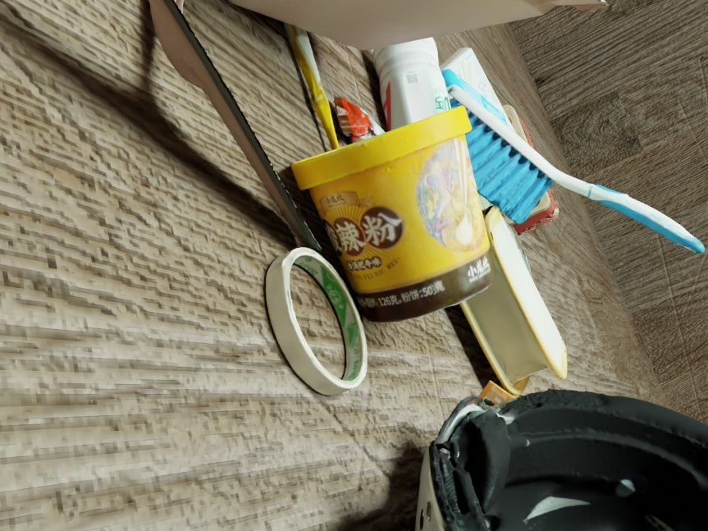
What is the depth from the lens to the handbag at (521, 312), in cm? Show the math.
Edges: (488, 208), (564, 379)
True size parallel to the image plane ~ 18.4 cm
Size in pixels = sqrt((564 - 488)**2 + (379 - 208)**2) = 187 px
Focal length ~ 750 px
Depth = focal length * true size / size in pixels = 750 * 18.4 / 187 = 73.8 cm
